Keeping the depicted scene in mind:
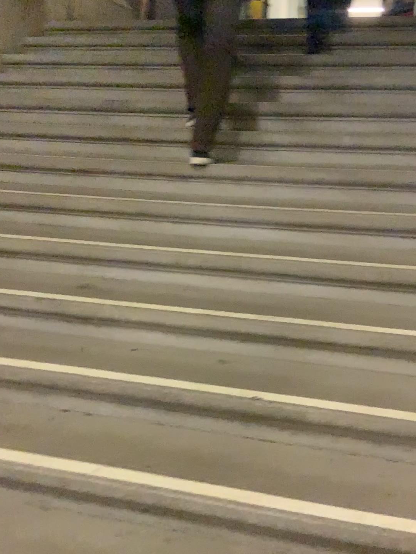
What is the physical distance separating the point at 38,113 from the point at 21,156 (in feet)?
1.88

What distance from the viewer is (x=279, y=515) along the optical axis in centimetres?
166

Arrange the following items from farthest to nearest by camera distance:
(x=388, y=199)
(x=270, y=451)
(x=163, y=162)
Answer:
1. (x=163, y=162)
2. (x=388, y=199)
3. (x=270, y=451)

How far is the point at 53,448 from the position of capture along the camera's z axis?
1.93m

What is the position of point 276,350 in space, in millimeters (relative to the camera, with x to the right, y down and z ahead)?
(244, 264, 2200)

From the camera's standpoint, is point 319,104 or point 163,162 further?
point 319,104

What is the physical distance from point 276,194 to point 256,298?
2.26ft

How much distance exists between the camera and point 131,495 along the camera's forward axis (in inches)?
69.7

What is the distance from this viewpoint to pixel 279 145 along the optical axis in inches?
130

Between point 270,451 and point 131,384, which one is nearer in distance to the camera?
point 270,451

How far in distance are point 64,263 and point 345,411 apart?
4.79 feet

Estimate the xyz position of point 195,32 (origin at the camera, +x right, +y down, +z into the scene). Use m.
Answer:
(-0.06, -1.17, 2.96)

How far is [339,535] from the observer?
1606mm

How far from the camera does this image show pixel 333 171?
9.94 feet

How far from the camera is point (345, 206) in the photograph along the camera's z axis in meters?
2.79

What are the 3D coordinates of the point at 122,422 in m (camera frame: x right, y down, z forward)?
(-0.28, 0.49, 2.03)

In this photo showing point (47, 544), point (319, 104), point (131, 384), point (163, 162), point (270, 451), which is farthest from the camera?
point (319, 104)

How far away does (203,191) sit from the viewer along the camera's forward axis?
2989mm

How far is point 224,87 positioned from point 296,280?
1.25 metres

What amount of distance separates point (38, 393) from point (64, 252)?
2.77 feet

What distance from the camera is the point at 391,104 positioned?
351cm

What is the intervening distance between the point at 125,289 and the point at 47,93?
2201mm
